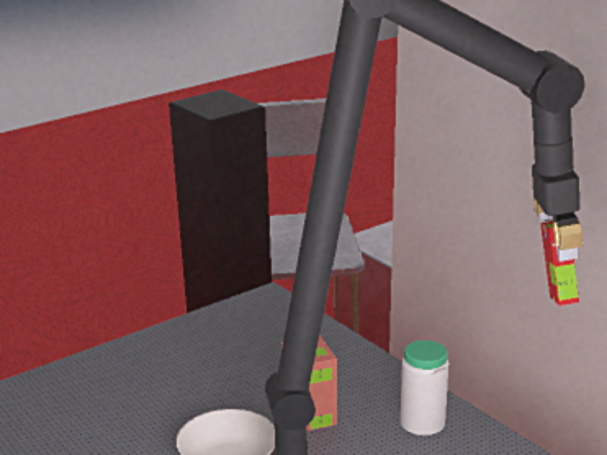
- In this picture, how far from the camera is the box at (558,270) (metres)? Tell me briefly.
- Depth: 1.32 m.
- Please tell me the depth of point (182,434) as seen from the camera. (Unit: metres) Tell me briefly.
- 1.47 m.
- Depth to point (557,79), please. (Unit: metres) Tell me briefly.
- Somewhere near 1.21 m.
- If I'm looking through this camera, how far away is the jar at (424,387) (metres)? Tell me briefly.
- Somewhere near 1.48 m.
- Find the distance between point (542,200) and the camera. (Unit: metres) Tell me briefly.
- Somewhere near 1.28 m.
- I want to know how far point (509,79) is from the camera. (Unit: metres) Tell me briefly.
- Its depth is about 1.21 m.
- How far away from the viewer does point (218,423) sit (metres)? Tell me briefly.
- 1.52 m.
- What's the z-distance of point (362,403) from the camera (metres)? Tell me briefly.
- I'd estimate 1.60 m.
